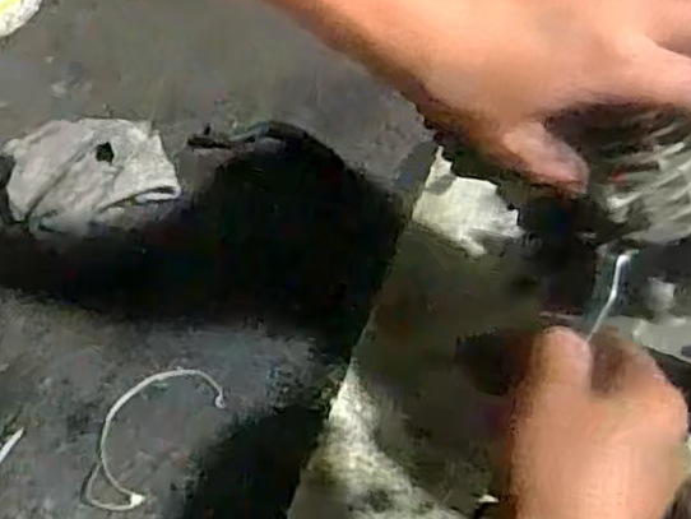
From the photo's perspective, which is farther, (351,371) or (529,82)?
(351,371)

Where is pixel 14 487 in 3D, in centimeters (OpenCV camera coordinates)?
(-21.5, 14.8, 58.0)

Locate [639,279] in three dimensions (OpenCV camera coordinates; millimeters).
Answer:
(140, 10, 419)

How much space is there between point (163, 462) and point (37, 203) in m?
0.254

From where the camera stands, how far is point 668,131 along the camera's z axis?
1.193 feet

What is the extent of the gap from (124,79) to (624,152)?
1.910 feet

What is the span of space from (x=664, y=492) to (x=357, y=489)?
0.857 ft

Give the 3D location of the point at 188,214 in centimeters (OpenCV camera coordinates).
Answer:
(-13.1, -3.7, 73.5)

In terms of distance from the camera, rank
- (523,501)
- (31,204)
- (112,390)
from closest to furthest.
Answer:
(523,501)
(112,390)
(31,204)

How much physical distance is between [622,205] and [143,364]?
373 millimetres

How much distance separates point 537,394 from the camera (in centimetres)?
33.5

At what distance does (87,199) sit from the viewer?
698mm

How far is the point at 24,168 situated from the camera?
0.735 m

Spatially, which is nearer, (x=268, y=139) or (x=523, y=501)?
(x=523, y=501)

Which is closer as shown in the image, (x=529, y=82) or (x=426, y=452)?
(x=529, y=82)

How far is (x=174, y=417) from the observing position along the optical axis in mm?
608

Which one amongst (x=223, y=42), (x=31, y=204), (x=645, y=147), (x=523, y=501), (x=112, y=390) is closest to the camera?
(x=523, y=501)

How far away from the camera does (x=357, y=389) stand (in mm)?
614

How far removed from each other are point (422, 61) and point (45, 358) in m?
0.430

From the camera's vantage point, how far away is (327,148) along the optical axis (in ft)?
2.507

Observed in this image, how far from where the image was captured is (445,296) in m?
0.668

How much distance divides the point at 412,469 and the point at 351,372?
0.277 ft

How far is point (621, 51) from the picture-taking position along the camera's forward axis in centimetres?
32.6
